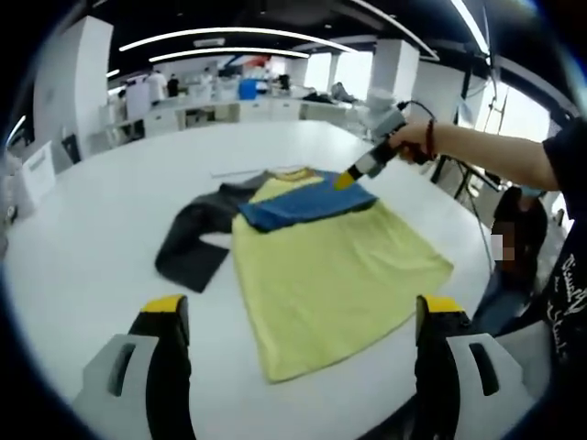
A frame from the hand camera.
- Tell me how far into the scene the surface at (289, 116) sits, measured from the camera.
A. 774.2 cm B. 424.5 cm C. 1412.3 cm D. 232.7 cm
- D
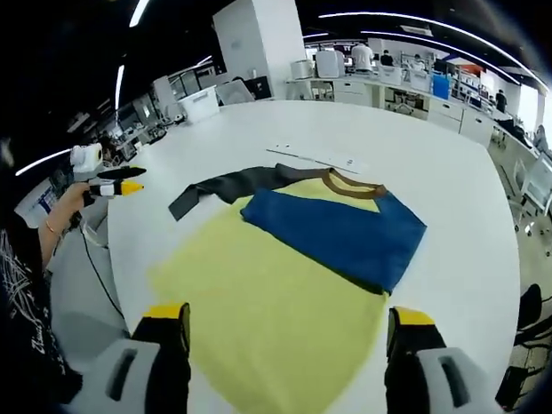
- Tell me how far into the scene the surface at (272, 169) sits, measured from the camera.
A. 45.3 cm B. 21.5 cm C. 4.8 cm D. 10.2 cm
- A
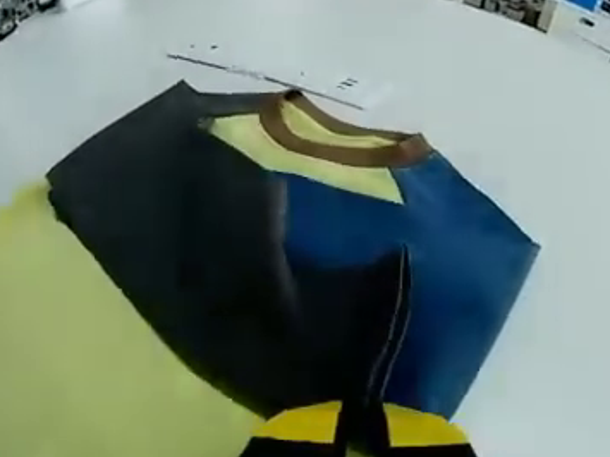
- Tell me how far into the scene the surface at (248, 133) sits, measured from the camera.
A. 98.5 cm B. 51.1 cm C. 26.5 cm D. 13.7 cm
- C
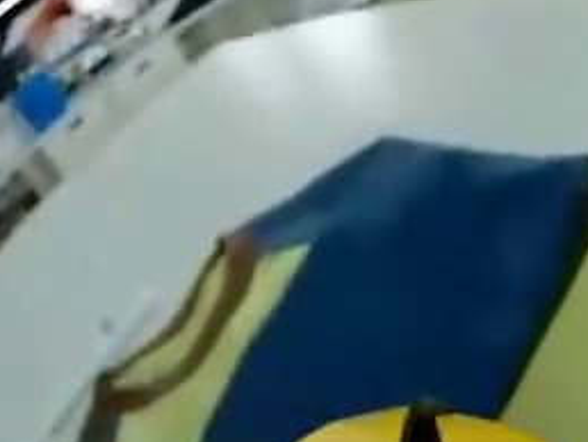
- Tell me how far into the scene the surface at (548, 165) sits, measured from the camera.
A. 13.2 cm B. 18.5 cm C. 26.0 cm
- B
